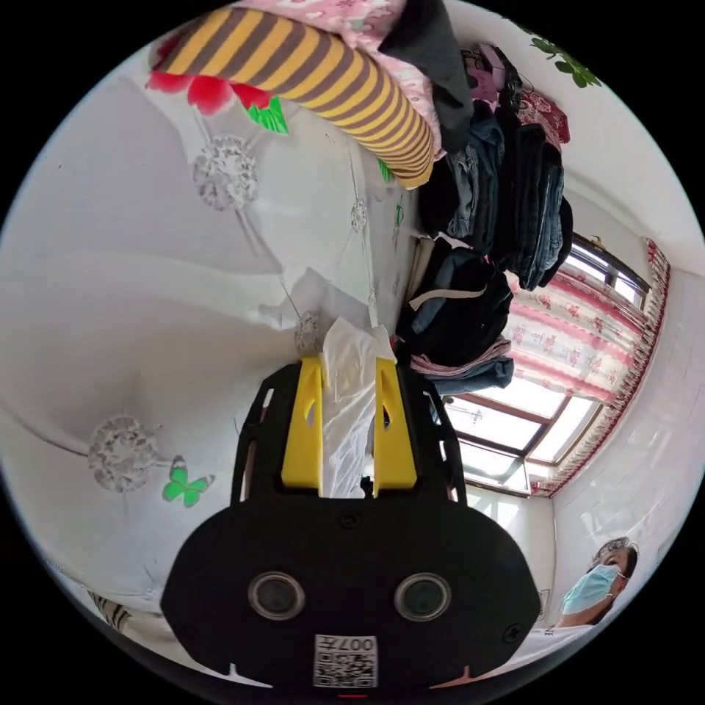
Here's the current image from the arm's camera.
Between pixel (337, 217) and pixel (495, 397), what's closest to the camera? Tell me briefly.

Of pixel (337, 217) and pixel (495, 397), the shallower in depth is pixel (337, 217).

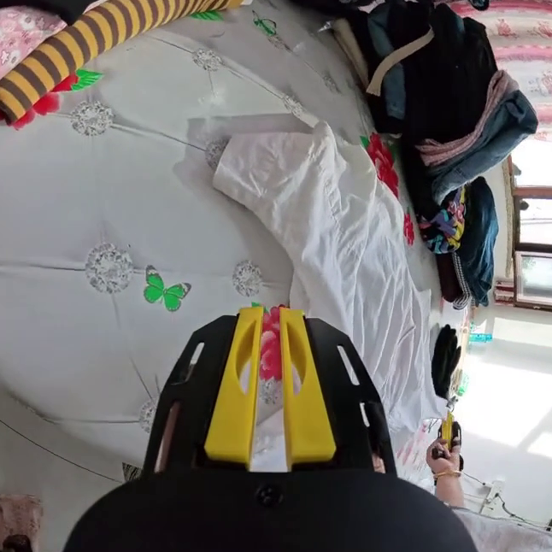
Between pixel (329, 504) and pixel (462, 244), what's closest to the camera? Tell me briefly.

Of pixel (329, 504) and pixel (462, 244), the shallower in depth is pixel (329, 504).

